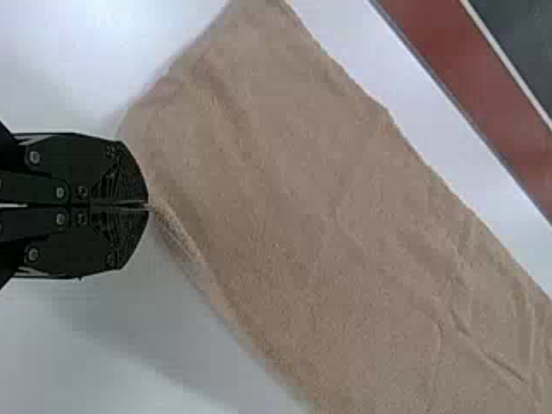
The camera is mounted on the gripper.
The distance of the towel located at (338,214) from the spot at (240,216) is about 106 mm.
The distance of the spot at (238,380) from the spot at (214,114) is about 213 mm.
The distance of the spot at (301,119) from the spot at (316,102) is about 33 mm.
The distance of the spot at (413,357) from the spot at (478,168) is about 308 mm.
